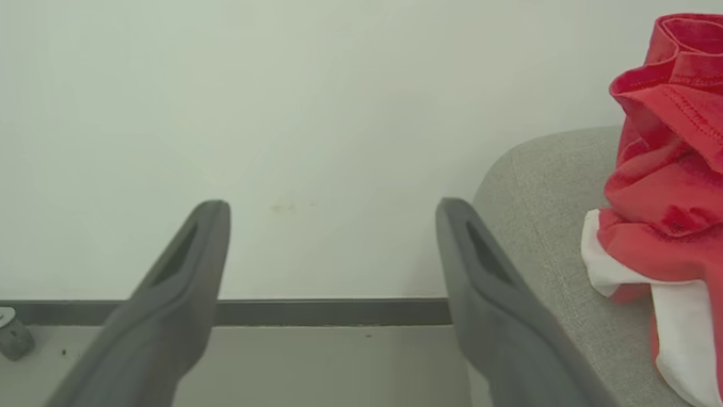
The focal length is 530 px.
### Say which is more distant from the camera: the surface at (673, 345) or the surface at (139, 339).
a. the surface at (673, 345)
b. the surface at (139, 339)
a

### Where along the depth axis is the surface at (323, 197), counting from the camera?
a. 8.3 centimeters
b. 16.8 centimeters
c. 33.8 centimeters
d. 68.3 centimeters
d

### Compute the depth of the surface at (291, 352) in camera coordinates.
a. 162.9 centimeters
b. 76.6 centimeters
b

### Tell me how far into the scene the surface at (681, 285) sits, measured from the camera.
a. 42.9 centimeters
b. 25.6 centimeters
b

### Find the depth of the surface at (638, 229).
a. 30.2 centimeters
b. 16.6 centimeters
a

### Along the viewing direction, how far away is the surface at (575, 17)?
a. 54.4 centimeters
b. 106.1 centimeters
c. 207.1 centimeters
d. 404.0 centimeters
a

